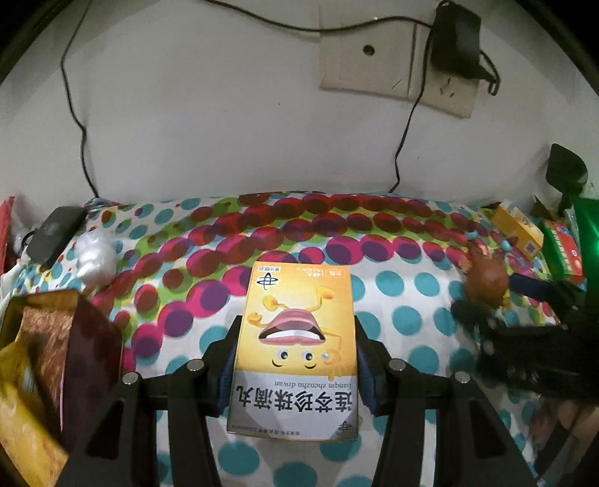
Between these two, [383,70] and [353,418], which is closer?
[353,418]

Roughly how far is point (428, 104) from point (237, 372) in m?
0.28

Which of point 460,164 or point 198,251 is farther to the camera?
point 460,164

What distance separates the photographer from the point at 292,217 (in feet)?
0.73

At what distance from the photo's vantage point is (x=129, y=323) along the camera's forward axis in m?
0.14

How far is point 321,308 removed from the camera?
10.2cm

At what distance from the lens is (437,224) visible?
0.22 m

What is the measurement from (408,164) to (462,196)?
110 millimetres

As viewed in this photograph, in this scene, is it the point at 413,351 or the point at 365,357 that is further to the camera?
the point at 413,351

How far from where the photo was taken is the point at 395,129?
202mm

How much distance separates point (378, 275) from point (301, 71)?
19.7 centimetres

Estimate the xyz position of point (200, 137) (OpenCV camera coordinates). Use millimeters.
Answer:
(-105, -130, 211)

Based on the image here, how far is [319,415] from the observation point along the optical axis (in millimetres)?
70

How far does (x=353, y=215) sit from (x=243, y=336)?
17.1 centimetres

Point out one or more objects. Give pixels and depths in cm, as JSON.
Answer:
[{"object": "cloth", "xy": [404, 318], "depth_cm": 15.1}, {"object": "yellow box", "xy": [296, 348], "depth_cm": 8.9}]

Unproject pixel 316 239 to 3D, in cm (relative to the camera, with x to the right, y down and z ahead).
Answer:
(1.8, -1.5, 20.3)

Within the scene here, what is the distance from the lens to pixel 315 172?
248 mm

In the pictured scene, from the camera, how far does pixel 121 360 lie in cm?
12.2
